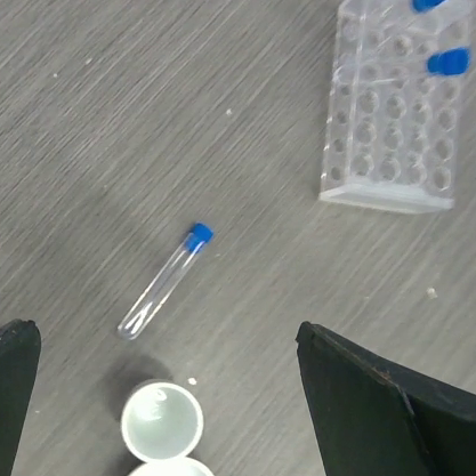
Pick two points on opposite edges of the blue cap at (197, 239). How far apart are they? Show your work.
Actual size ≈ 1.9 cm
Endpoints: (191, 253), (205, 225)
Size in pixels = √((205 − 191)² + (253 − 225)²) = 31 px
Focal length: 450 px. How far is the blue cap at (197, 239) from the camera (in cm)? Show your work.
Depth = focal length × actual size ÷ size in pixels = 450 × 1.9 ÷ 31 = 27.6 cm
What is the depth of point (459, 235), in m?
0.33
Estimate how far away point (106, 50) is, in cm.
26.8
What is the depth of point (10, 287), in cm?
26.1
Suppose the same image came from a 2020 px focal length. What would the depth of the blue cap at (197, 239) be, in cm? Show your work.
Depth = focal length × actual size ÷ size in pixels = 2020 × 1.9 ÷ 31 = 123.8 cm
